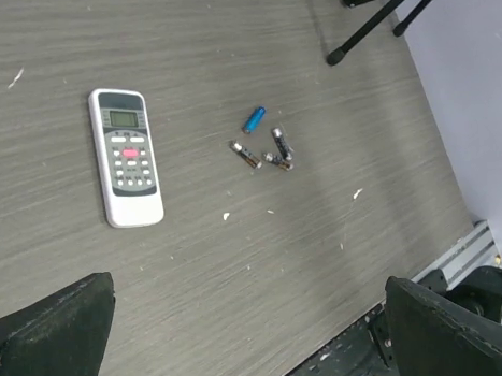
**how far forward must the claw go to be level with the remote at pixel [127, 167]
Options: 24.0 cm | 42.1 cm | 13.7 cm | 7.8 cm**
24.0 cm

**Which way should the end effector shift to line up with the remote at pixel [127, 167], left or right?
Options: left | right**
left

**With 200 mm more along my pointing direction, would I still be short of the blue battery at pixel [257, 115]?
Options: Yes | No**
Yes

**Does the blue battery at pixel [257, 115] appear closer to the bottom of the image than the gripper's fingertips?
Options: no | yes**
no

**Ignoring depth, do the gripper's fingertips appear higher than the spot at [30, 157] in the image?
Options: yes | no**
no

